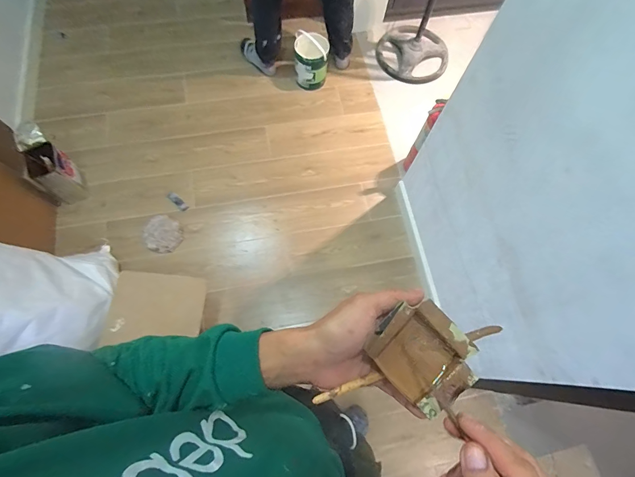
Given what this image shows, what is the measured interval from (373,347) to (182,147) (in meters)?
1.748

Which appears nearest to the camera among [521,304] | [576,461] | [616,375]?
[616,375]

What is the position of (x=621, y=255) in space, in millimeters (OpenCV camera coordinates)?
(549, 31, 621)

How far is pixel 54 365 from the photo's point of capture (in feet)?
0.972

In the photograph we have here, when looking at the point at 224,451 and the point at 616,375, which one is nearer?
the point at 224,451

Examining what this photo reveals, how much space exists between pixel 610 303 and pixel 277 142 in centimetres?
152.3

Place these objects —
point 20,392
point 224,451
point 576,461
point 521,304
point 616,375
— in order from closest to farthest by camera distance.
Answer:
point 20,392 → point 224,451 → point 616,375 → point 521,304 → point 576,461

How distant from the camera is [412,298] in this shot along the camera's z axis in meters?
0.328

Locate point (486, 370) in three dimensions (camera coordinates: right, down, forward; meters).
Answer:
(0.554, 0.432, 1.128)

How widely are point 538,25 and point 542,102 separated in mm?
158

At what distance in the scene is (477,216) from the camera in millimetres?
1096

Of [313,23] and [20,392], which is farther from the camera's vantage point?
[313,23]

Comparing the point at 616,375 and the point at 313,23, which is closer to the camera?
the point at 616,375

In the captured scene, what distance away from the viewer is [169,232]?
5.203ft

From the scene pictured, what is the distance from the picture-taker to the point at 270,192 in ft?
5.573

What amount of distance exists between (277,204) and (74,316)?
0.932 m

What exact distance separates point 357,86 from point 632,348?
5.591 ft

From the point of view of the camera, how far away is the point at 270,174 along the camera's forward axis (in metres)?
1.726

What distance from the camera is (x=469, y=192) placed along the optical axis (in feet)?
3.694

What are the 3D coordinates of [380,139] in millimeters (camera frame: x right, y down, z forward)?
(331, -521, 1806)

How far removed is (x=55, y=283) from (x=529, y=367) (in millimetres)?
1387

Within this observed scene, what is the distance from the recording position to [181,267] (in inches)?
59.60

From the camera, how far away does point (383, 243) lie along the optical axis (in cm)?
164.5
